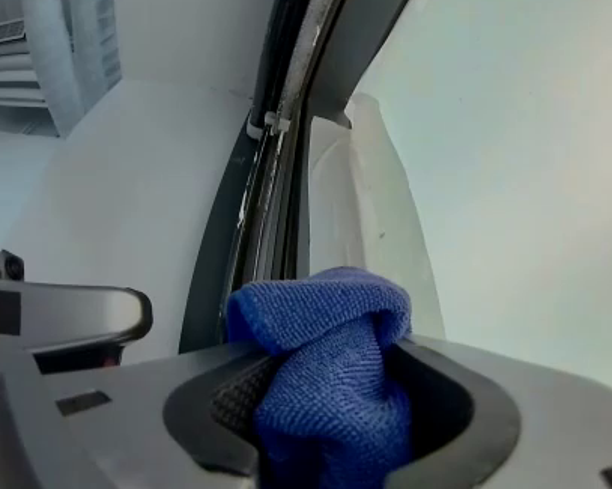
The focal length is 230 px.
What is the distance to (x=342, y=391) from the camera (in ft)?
0.25

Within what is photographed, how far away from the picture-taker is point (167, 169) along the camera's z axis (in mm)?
242

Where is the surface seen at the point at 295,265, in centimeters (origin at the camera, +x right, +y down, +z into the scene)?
(-0.7, 1.4, 14.7)

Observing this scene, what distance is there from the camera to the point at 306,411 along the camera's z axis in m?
0.07

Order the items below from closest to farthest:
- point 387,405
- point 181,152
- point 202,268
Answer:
1. point 387,405
2. point 202,268
3. point 181,152

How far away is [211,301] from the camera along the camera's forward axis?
0.558 ft

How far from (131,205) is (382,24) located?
312 mm

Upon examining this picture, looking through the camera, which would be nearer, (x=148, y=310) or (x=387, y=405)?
(x=387, y=405)

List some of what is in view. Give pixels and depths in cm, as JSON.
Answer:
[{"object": "cloth", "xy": [321, 414], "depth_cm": 7.1}]

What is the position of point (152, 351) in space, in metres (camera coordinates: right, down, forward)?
(-0.129, 0.091, 0.170)

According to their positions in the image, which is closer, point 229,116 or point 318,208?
point 318,208

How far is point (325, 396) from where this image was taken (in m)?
0.07

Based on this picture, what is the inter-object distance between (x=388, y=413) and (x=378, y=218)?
112mm

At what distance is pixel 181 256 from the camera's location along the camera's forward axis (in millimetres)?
210

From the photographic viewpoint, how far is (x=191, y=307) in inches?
6.89

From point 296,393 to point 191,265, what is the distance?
0.17 metres

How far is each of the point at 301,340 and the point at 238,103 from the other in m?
0.37

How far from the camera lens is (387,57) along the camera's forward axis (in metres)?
0.16
